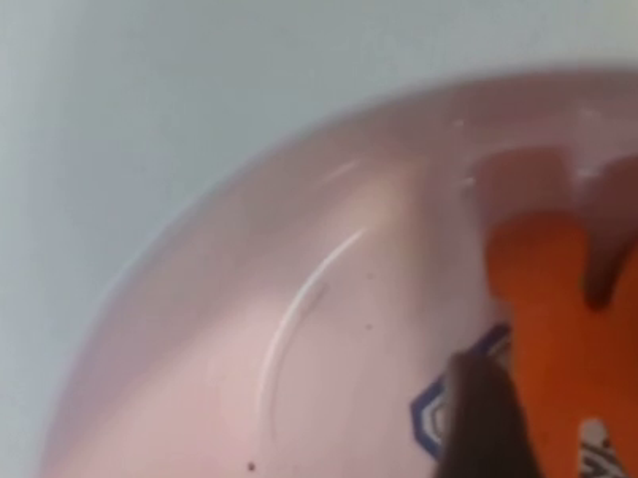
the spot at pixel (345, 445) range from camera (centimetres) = 15.5
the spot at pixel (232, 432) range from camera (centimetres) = 15.6
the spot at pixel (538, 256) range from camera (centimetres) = 14.2
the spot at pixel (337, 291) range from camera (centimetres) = 15.2
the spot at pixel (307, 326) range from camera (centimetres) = 15.4
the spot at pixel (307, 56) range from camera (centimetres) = 14.6
